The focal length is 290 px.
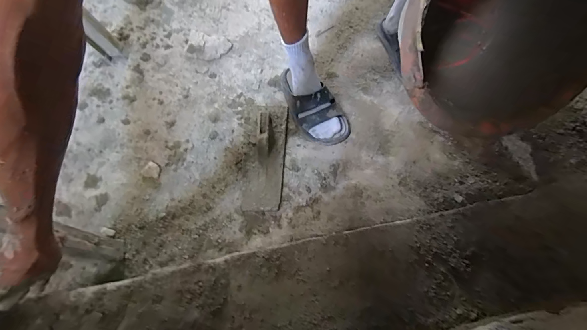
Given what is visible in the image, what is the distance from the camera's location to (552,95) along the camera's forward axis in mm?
438

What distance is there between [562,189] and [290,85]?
643 millimetres

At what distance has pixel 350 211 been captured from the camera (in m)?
0.667

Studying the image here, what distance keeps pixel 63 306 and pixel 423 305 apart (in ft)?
1.930

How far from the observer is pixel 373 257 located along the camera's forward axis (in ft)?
1.719

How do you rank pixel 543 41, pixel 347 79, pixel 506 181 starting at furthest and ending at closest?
pixel 347 79 → pixel 506 181 → pixel 543 41

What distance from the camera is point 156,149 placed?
2.374ft

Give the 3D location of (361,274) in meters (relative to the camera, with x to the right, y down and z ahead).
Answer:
(0.119, 0.192, 0.513)

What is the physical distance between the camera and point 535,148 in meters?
0.646

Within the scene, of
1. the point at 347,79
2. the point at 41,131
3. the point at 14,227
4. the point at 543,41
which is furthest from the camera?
the point at 347,79

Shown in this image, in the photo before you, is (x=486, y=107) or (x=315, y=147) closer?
(x=486, y=107)

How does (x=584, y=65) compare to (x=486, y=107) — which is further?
(x=486, y=107)

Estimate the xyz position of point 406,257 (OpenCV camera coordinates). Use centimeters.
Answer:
(20.2, 16.5, 52.3)

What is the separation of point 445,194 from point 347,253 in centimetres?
30.3

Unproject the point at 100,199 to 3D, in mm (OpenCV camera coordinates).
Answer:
(-437, 78, 665)

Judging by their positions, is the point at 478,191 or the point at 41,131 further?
the point at 478,191

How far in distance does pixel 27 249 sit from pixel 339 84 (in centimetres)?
73.0

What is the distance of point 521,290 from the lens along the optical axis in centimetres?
49.3

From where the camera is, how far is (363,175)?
70.5 centimetres

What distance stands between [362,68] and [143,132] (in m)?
0.623

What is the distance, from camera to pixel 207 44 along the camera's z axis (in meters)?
0.860

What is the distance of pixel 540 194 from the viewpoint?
57.6 cm

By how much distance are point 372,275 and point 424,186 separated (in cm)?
28.1
